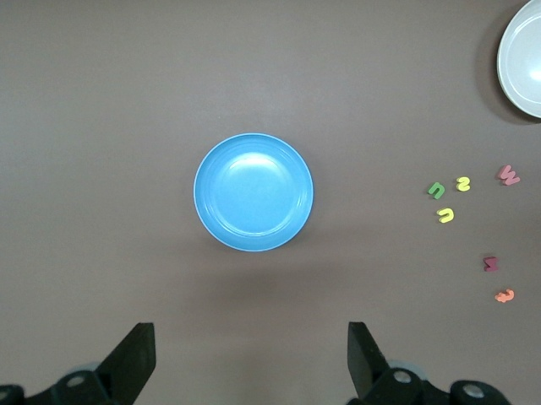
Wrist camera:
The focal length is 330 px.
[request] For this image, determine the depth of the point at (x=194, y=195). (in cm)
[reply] 53.5cm.
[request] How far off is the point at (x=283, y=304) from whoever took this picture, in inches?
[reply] 23.3in.
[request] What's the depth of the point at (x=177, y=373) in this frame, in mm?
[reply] 609mm.
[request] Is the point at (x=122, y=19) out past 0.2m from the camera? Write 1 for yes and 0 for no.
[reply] 1
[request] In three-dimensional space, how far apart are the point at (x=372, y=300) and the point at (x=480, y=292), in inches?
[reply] 7.9in.
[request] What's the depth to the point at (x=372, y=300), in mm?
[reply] 593mm.
